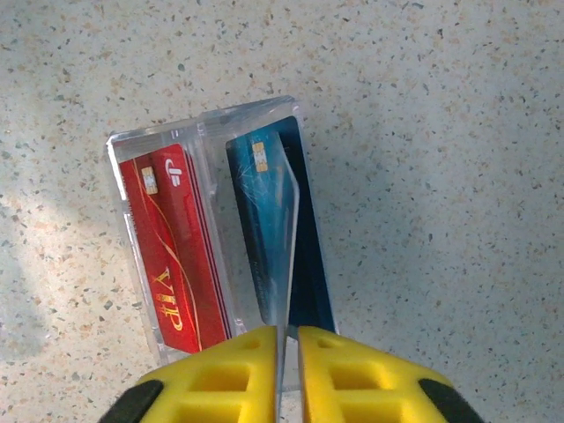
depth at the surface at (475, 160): 193 mm
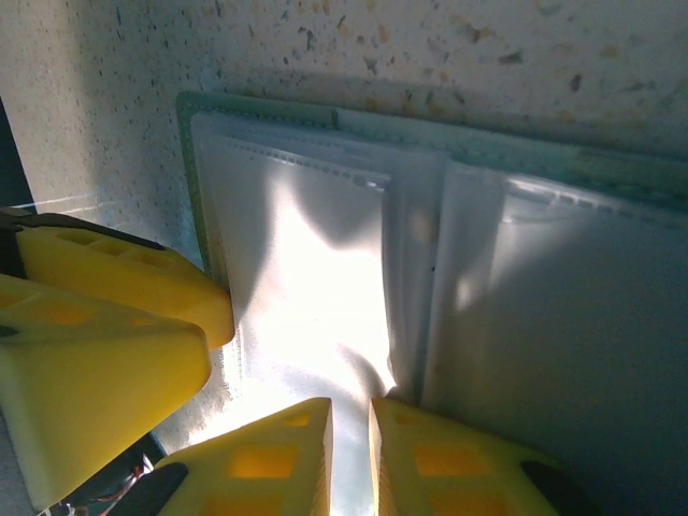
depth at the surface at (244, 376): 148 mm
